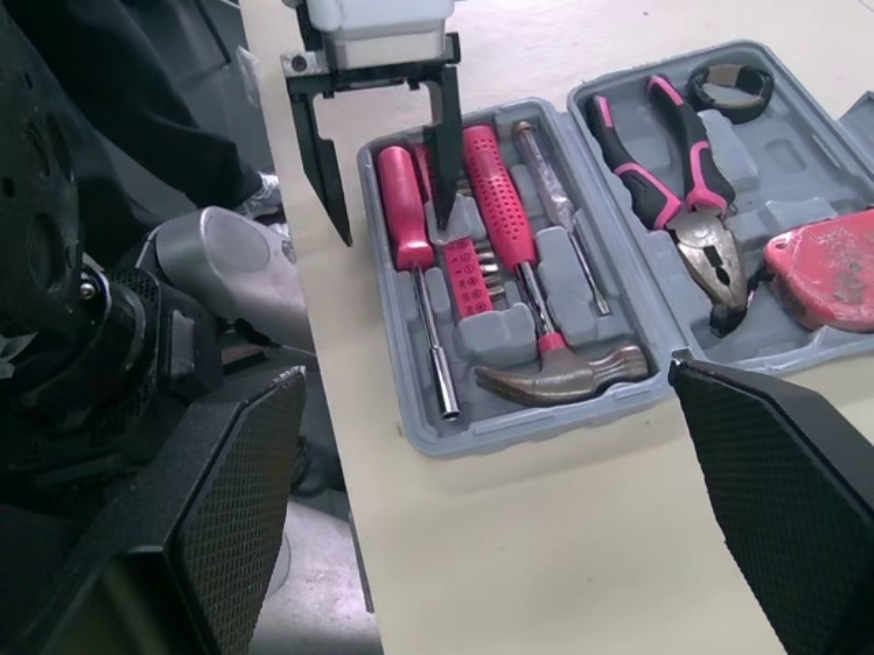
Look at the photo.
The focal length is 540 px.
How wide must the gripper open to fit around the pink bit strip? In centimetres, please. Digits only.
1.8

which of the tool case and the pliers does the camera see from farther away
pliers

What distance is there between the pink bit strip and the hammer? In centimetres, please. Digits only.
8.1

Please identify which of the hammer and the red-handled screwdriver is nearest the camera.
hammer

